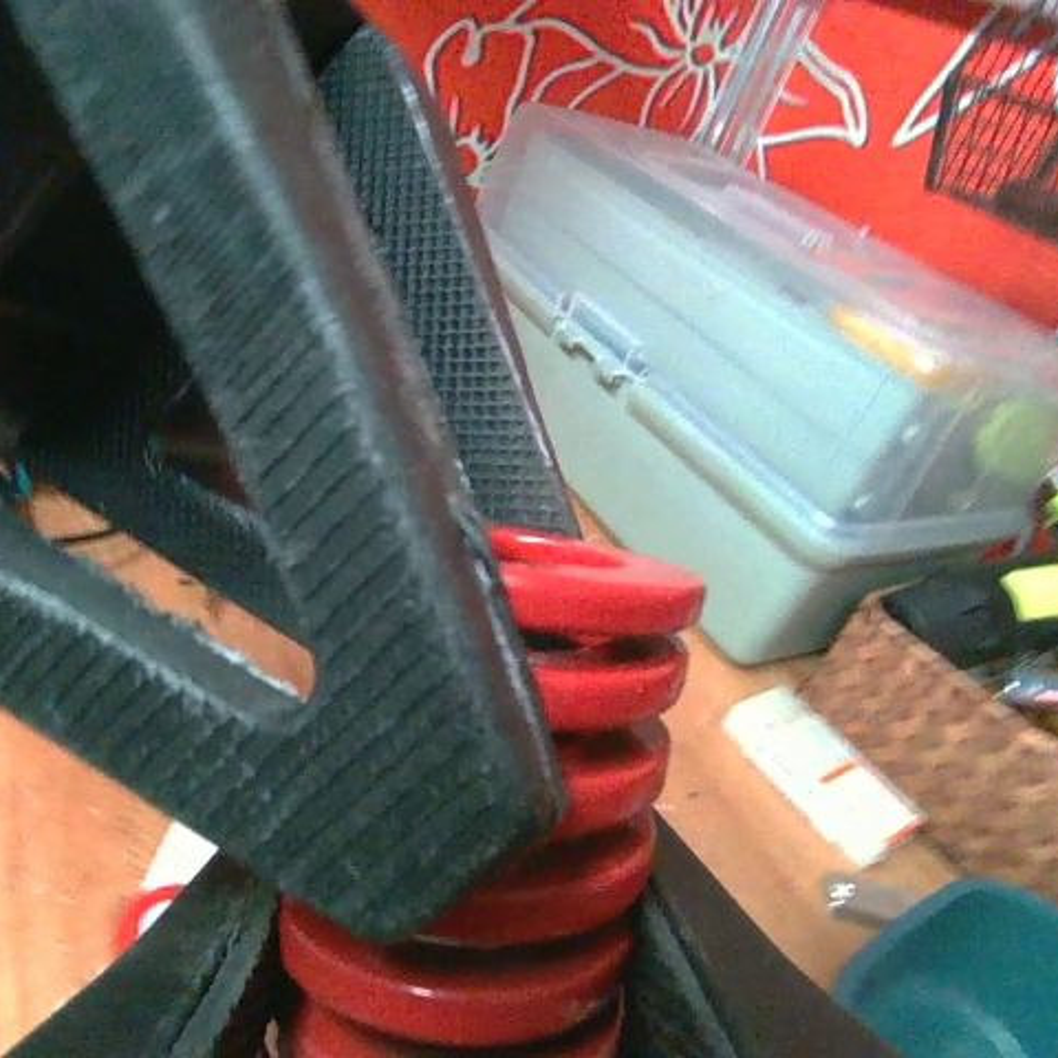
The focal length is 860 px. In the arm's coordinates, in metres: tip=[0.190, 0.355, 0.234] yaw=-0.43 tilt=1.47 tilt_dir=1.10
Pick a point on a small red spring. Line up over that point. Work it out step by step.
Small red spring: at (516, 970)
Spot straight below the gripper: (457, 819)
Error right in the image ≈ -0.001 m
Error up in the image ≈ -0.027 m
Image right, in the arm's axes = (cos(yaw), sin(yaw)) = (cos(-0.43), sin(-0.43)) = (0.909, -0.417)
Image up, in the arm's axes = (-sin(yaw), cos(yaw)) = (0.417, 0.909)
Move = error right * image right + error up * image up = -0.001 * (0.909, -0.417) + (-0.027) * (0.417, 0.909) = (-0.012, -0.024) m
Goal = tip + move = (0.190, 0.355) + (-0.012, -0.024) = (0.178, 0.331) m
Distance to move = sqrt((-0.012)^2 + (-0.024)^2) = 0.027 m
Lined up to begin with (within 0.02 m)? 0.027 >= 0.02, so no
